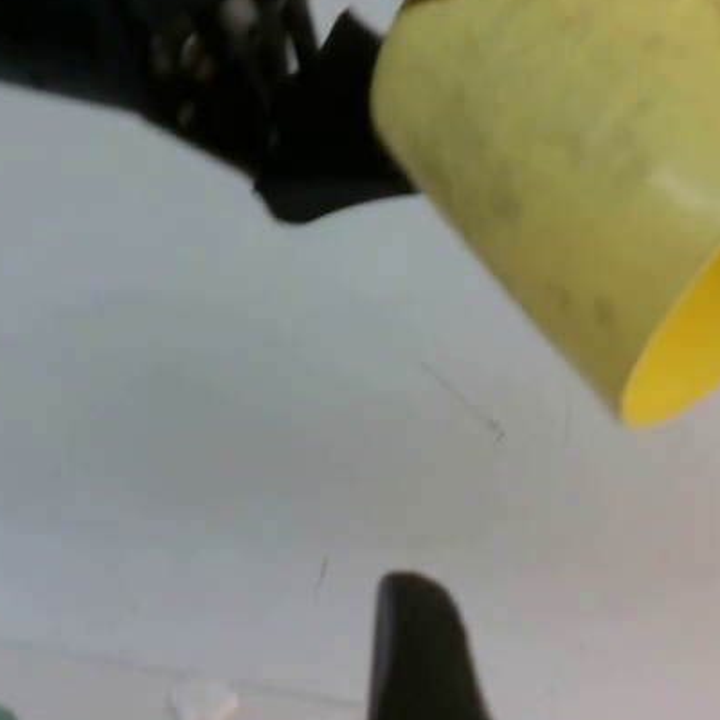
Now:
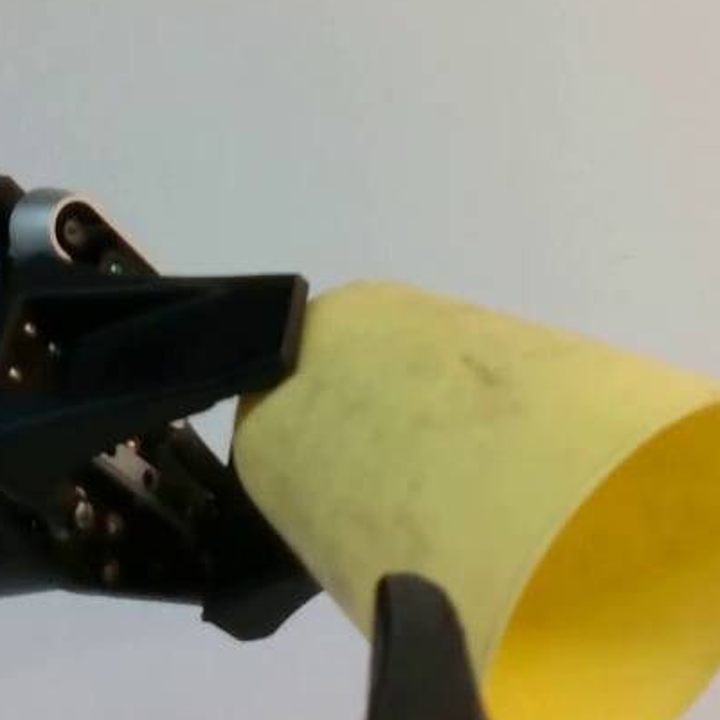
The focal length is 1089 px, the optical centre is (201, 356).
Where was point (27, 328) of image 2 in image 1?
out of view
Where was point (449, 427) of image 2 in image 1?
moved
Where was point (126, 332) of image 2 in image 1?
out of view
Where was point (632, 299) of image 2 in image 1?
out of view
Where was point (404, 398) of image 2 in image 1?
moved
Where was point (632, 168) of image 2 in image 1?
out of view
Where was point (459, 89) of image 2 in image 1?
out of view
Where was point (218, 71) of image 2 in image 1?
out of view
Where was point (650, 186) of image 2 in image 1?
out of view
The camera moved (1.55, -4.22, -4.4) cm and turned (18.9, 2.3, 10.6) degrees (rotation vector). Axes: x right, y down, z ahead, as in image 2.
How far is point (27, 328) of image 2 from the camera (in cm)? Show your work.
In image 1: out of view, so can't triangulate
Estimated depth ≈ 24.4 cm
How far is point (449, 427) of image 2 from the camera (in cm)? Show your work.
In image 1: it moved, so can't triangulate
Estimated depth ≈ 17.9 cm
